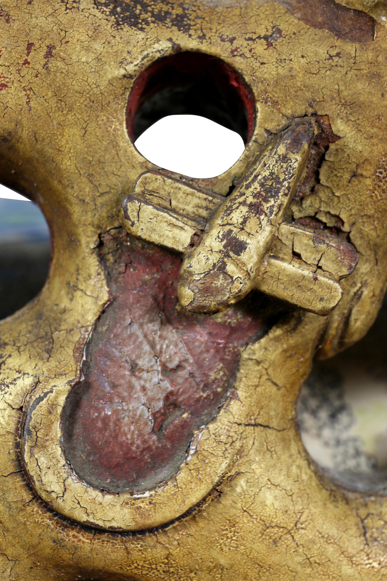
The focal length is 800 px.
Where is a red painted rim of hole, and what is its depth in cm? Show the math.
Pixel: (202, 57)
Opposite edges: (132, 87), (249, 87)
Apparent size = 249 - 132 = 117 px
Actual size: about 3.0 cm
Distance = focal length * actual size / apparent size = 800 * 3.0 / 117 = 20.5 cm
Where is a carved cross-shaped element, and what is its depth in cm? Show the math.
Pixel: (243, 235)
Opposite edges: (123, 207), (356, 259)
Apparent size = sqrt((356 - 123)^2 + (259 - 207)^2) = 239 px
Actual size: about 5.7 cm
Distance = focal length * actual size / apparent size = 800 * 5.7 / 239 = 19.1 cm
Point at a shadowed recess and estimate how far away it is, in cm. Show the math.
Pixel: (152, 370)
Opposite edges: (108, 489), (180, 257)
Apparent size = sqrt((180 - 108)^2 + (489 - 257)^2) = 243 px
Actual size: about 6.2 cm
Distance = focal length * actual size / apparent size = 800 * 6.2 / 243 = 20.4 cm
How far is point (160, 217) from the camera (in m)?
0.19
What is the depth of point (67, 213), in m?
0.21
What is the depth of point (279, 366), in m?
0.21
